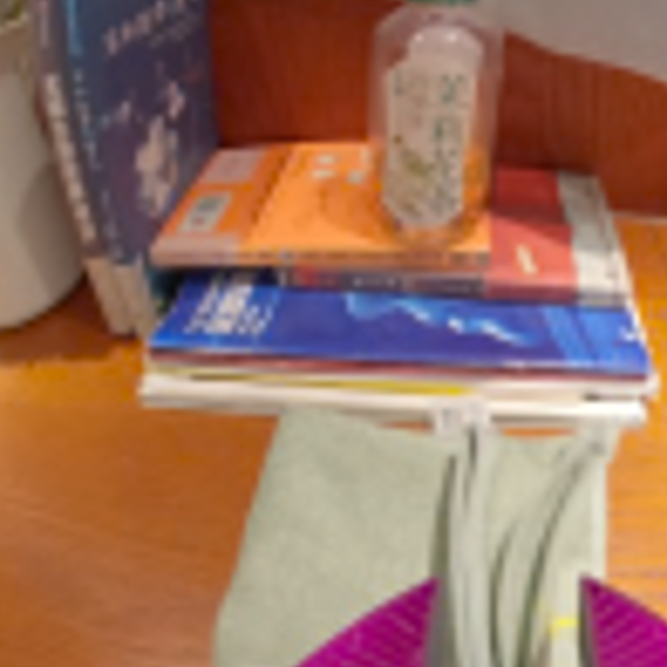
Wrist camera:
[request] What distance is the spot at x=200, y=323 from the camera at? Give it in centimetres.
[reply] About 35.3 cm
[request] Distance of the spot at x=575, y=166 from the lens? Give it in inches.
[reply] About 17.2 in
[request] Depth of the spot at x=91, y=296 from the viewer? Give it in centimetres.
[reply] About 43.2 cm
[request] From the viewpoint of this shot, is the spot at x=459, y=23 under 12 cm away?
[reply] No
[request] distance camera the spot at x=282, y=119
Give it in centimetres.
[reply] About 45.4 cm
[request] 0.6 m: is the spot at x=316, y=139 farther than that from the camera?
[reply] No
